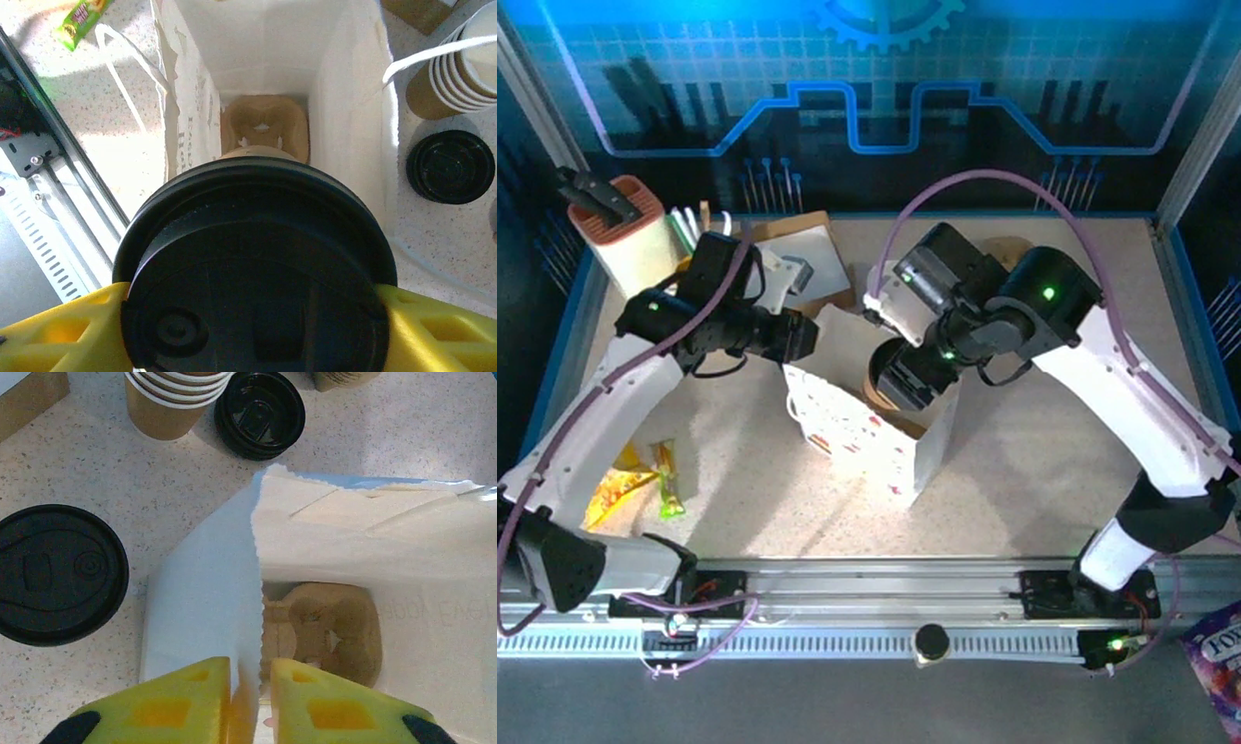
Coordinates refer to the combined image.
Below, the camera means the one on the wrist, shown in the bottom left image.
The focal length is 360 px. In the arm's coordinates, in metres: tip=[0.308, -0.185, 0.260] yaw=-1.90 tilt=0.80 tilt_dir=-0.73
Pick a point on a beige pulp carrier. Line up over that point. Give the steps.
Beige pulp carrier: pixel (324, 633)
Where the gripper would land: (148, 646)
Error right in the picture ≈ 0.148 m
Error up in the picture ≈ 0.012 m
Picture right, in the arm's axes = (cos(yaw), sin(yaw)) = (cos(-1.90), sin(-1.90)) = (-0.323, -0.946)
Picture up, in the arm's axes = (-sin(yaw), cos(yaw)) = (0.946, -0.323)
Move = error right × picture right + error up × picture up = 0.148 × (-0.323, -0.946) + 0.012 × (0.946, -0.323) = (-0.036, -0.144) m
Goal = tip + move = (0.308, -0.185) + (-0.036, -0.144) = (0.272, -0.329) m
Length of the move = √((-0.036)² + (-0.144)²) = 0.148 m
Already lined up (within 0.02 m)? 0.148 ≥ 0.02, so no
